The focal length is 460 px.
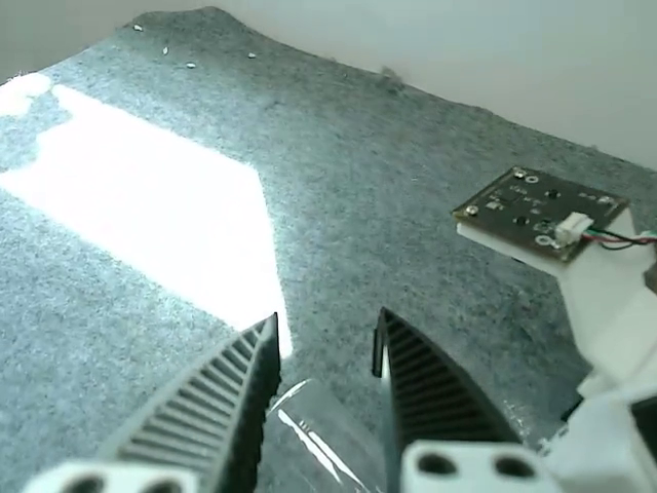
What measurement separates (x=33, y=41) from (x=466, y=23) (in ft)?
2.32

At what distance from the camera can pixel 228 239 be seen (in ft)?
1.11

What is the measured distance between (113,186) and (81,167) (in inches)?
1.53

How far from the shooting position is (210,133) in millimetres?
426

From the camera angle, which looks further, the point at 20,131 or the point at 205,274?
the point at 20,131

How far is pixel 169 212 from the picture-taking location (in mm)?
354

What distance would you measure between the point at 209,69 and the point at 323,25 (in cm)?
15.8

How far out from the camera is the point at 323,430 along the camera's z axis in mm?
240

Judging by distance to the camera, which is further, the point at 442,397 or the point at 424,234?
the point at 424,234

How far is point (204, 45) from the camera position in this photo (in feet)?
1.76

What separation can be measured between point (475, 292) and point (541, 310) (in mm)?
43

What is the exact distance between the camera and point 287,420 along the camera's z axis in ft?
0.80

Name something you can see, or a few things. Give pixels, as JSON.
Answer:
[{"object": "clear bottle", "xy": [313, 426]}]

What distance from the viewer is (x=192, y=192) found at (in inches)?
14.54

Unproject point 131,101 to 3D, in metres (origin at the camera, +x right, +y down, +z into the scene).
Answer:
(-0.194, -0.151, 0.461)

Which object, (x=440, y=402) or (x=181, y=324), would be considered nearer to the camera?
(x=440, y=402)

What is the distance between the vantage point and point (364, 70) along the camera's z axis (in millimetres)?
567

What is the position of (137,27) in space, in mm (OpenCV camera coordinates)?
(-235, -279, 574)
